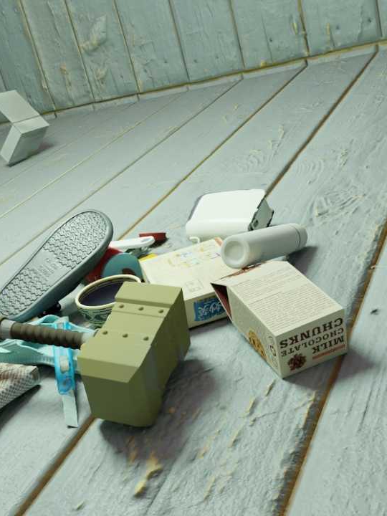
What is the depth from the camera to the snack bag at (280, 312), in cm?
90.6
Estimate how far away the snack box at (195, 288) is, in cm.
109.2
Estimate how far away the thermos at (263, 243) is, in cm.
107.6
